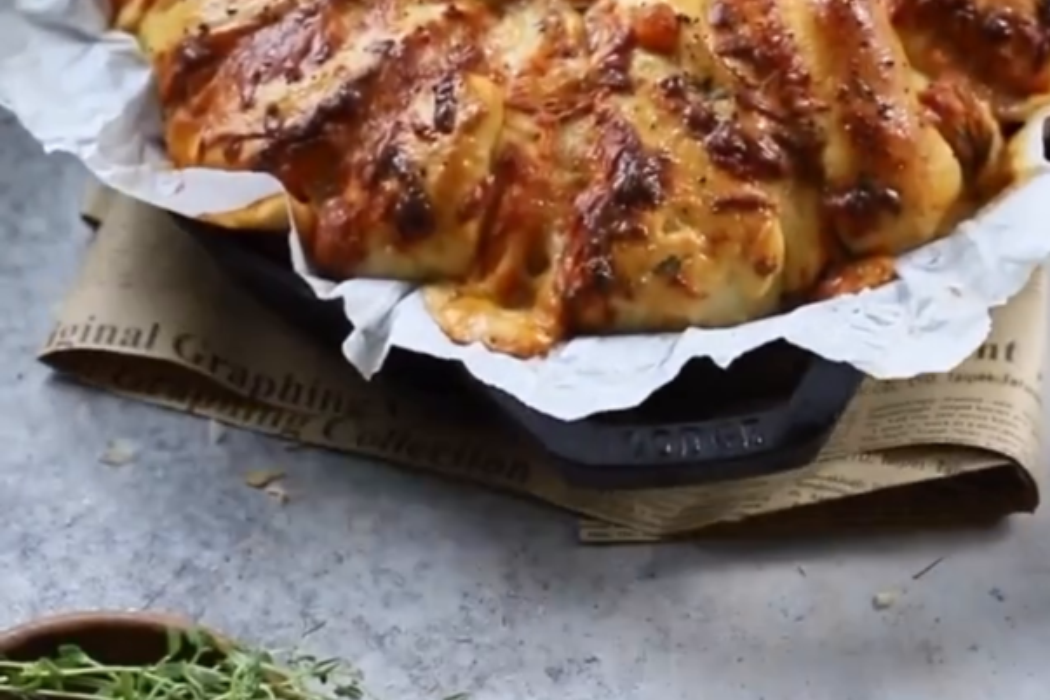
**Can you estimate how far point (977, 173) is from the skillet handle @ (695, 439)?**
About 4.4 inches apart.

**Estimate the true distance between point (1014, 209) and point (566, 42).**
About 5.0 inches apart.

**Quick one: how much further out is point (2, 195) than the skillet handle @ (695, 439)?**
It's 5.6 inches deeper.

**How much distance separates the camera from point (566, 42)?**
Roughly 36.4 inches.

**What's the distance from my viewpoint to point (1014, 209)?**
Close to 35.3 inches.

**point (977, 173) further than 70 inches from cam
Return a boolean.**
false

